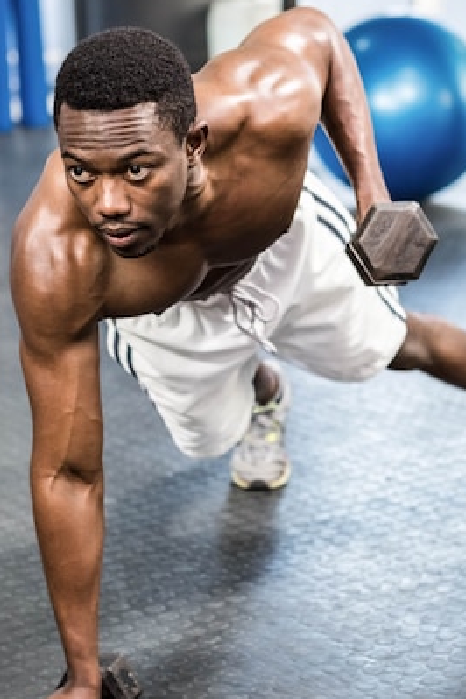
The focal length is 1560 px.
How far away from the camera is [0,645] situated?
2109 mm

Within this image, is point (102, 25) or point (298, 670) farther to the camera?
point (102, 25)

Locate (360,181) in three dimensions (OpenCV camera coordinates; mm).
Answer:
(148, -196, 1820)

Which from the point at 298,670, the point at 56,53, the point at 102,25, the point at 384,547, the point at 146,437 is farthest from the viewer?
the point at 56,53

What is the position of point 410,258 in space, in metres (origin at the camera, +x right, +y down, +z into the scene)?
(0.19, -0.10, 1.63)

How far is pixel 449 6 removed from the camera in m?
8.35

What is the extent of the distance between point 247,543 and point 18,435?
28.1 inches

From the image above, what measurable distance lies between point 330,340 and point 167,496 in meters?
0.56

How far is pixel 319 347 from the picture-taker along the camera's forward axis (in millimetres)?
2224

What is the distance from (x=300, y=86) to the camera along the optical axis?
5.85 ft

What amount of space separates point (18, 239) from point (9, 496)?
3.54 ft

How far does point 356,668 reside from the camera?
2.00 m

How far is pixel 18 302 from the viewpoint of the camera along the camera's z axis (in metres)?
1.66

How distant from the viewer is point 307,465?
2736 millimetres

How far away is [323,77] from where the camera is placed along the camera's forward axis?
1.85 m

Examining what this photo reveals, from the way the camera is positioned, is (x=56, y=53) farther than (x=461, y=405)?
Yes

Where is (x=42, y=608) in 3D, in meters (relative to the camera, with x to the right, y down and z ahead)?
(-0.27, 0.37, 2.21)

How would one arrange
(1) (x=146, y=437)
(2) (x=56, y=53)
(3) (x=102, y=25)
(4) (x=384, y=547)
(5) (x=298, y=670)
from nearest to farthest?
1. (5) (x=298, y=670)
2. (4) (x=384, y=547)
3. (1) (x=146, y=437)
4. (3) (x=102, y=25)
5. (2) (x=56, y=53)

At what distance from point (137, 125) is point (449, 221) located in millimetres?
3088

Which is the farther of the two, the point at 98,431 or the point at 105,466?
the point at 105,466

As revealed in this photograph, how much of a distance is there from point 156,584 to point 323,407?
0.84 meters

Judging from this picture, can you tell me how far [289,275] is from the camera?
82.6 inches

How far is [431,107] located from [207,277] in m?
2.40
